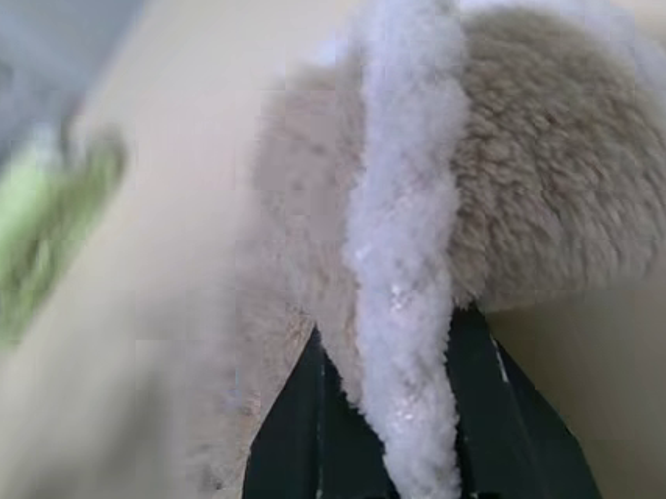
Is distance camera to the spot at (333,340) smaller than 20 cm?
yep
